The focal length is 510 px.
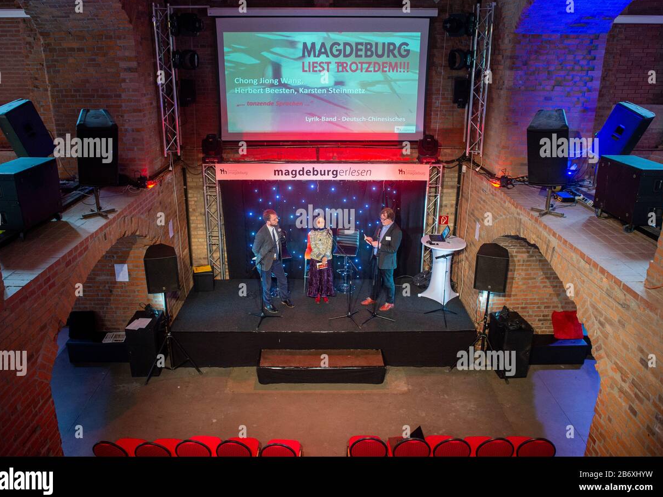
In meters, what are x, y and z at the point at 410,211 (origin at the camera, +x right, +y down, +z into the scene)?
(1.47, -0.68, 9.59)

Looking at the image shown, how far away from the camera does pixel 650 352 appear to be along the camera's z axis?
4091mm

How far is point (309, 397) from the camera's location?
24.7 feet

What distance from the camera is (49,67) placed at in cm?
705

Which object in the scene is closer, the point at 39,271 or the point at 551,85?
the point at 39,271

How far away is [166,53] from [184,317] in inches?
170

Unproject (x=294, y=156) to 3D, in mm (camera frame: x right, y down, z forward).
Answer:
(-669, -1675, 9380)

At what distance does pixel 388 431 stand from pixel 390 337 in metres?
1.59

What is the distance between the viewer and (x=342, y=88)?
8.88 meters

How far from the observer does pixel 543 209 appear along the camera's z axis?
6.42m

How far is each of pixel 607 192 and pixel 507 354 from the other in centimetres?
298

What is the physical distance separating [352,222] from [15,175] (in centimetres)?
579

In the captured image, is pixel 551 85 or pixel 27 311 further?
pixel 551 85

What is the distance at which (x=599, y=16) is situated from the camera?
6704 millimetres

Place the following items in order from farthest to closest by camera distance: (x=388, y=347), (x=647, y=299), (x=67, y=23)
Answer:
(x=388, y=347) → (x=67, y=23) → (x=647, y=299)

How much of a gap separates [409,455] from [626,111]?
4.82 meters

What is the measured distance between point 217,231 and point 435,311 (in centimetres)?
430

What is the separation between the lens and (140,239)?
7851 millimetres

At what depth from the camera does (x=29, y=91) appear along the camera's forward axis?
29.7 ft

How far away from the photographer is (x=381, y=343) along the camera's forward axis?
318 inches

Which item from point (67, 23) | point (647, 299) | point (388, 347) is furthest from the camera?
point (388, 347)

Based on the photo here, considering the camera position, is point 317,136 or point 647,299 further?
point 317,136

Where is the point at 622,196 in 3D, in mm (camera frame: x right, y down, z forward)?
(3168, -564, 5630)
